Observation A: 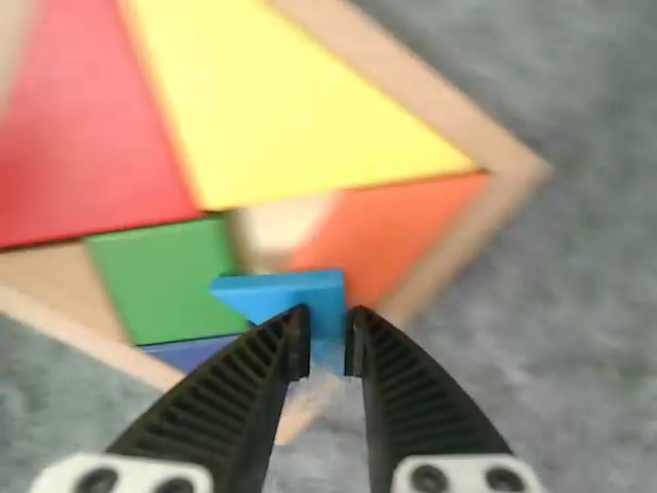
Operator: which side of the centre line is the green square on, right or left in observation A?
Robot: Left
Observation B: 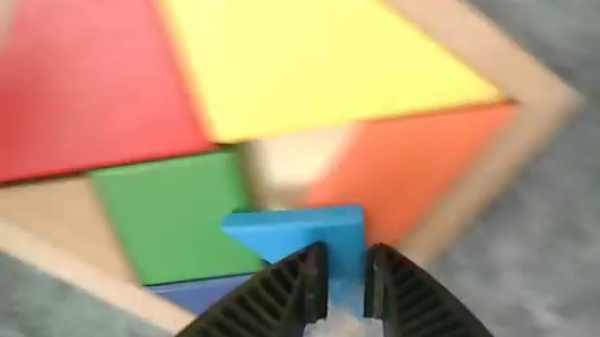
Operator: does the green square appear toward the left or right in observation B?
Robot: Left
